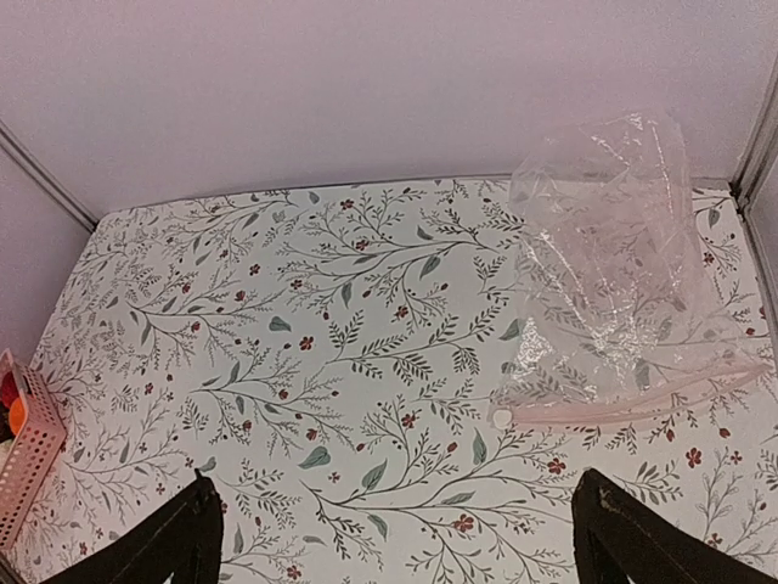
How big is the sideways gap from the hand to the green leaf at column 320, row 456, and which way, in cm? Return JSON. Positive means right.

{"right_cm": -6.7}

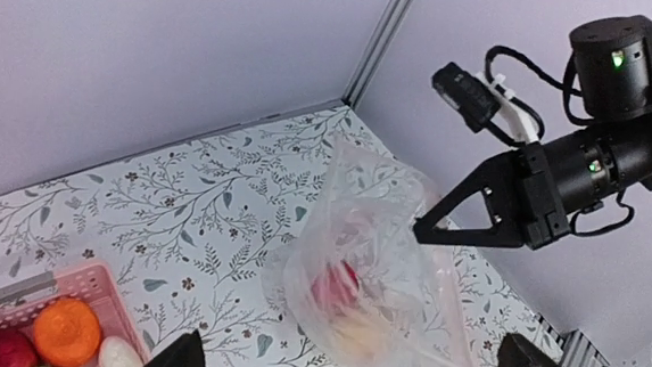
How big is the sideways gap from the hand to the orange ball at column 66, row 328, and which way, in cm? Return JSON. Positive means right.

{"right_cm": -29.9}

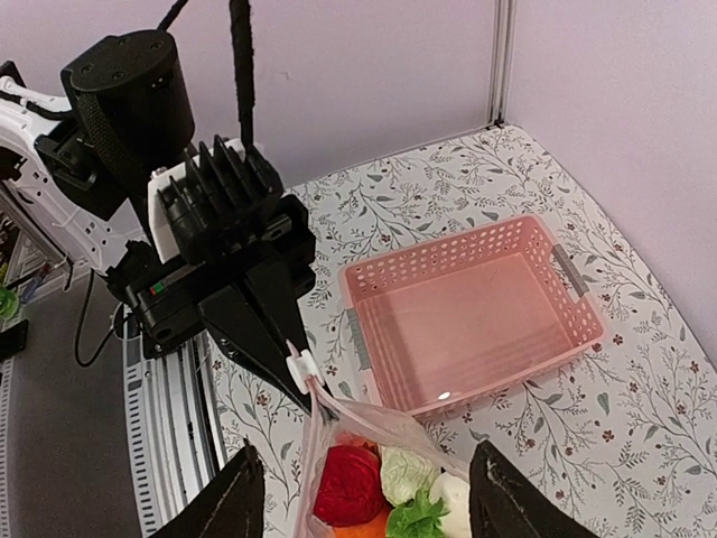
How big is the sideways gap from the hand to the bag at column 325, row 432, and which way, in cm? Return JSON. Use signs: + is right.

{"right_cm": -1.7}

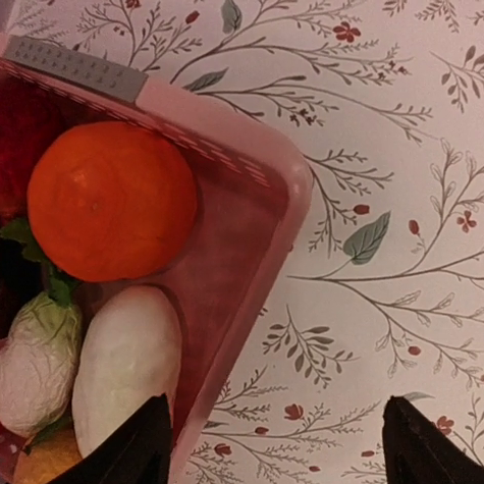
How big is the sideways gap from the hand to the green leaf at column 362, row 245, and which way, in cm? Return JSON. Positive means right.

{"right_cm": 4.5}

